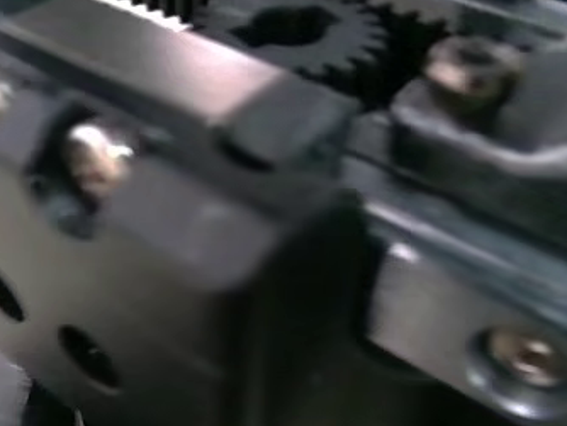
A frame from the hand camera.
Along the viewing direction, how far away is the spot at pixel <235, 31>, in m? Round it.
0.06 m
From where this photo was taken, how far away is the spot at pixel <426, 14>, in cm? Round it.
6 cm
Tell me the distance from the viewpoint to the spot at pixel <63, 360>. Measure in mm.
53 mm
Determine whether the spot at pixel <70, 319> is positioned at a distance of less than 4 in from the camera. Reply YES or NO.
YES
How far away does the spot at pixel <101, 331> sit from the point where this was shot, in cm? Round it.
5 cm
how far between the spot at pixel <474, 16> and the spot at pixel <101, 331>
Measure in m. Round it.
0.04 m
